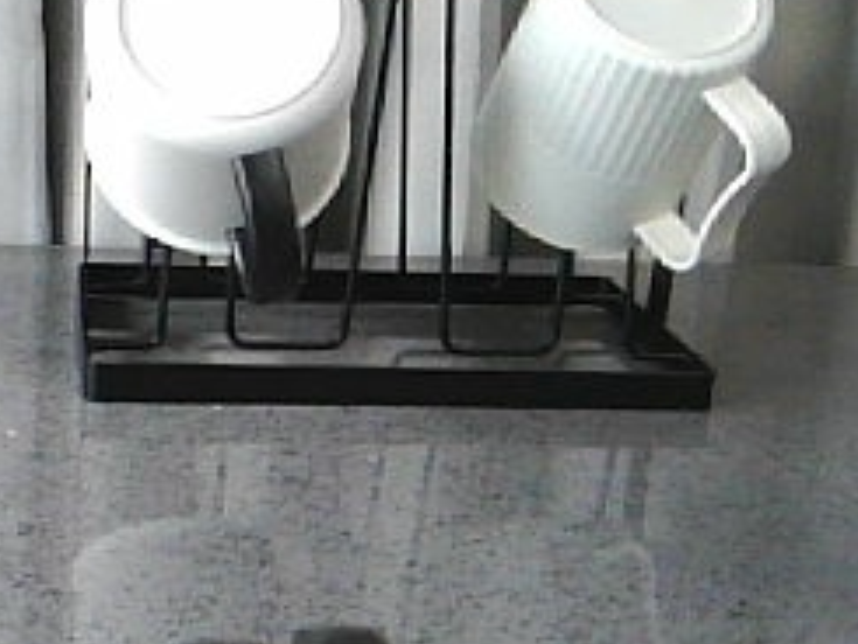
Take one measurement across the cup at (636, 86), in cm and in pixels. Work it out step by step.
Physical size ~ 9.9 cm
Opposite edges: (516, 32), (787, 154)
Size in pixels = sqrt((787 - 516)**2 + (154 - 32)**2) = 297 px
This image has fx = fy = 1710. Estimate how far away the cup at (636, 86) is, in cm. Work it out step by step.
Depth = focal length * physical size / size in pixels = 1710 * 9.9 / 297 = 57.0 cm
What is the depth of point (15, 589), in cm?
44.4
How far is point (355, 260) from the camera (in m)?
0.684
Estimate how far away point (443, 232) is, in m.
0.709
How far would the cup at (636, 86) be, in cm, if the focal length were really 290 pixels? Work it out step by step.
Depth = focal length * physical size / size in pixels = 290 * 9.9 / 297 = 9.7 cm
